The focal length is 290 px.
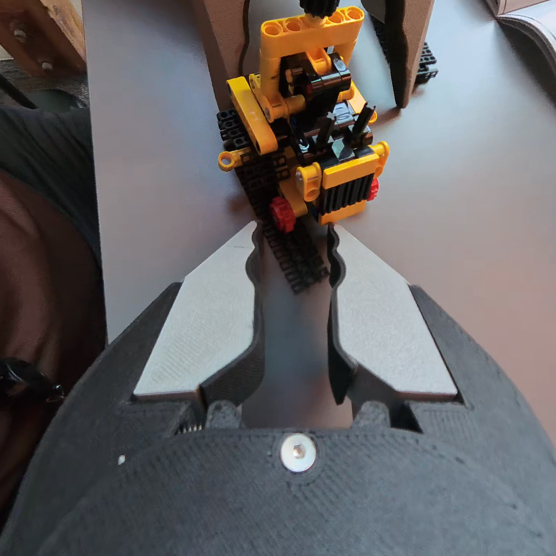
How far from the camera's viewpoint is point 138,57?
0.17 metres

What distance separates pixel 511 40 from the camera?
178 mm

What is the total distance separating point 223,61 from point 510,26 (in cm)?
20.7

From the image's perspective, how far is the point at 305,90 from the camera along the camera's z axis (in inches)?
4.13

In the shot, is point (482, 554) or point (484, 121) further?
point (484, 121)

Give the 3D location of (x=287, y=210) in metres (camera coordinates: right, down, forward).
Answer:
(0.005, -0.033, 0.136)

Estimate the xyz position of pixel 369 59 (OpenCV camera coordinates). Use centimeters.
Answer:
(6.0, -14.3, 17.2)

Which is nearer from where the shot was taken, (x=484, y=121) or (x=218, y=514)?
(x=218, y=514)

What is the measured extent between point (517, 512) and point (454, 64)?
9.25 inches

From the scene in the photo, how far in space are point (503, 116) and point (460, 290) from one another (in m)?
0.12

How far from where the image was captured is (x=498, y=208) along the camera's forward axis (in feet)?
0.52

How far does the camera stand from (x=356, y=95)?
0.394 feet

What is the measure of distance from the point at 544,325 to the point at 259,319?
16.4 cm

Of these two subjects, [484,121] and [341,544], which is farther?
[484,121]

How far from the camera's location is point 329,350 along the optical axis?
8.2 cm

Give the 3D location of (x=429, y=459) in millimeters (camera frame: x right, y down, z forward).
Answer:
(26, 30, 51)

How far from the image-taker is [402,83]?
5.86 inches

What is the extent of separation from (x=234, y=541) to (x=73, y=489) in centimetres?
2.9

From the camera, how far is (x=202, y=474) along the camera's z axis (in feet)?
0.17

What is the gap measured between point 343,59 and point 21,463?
290 millimetres

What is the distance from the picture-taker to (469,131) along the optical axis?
0.17 meters
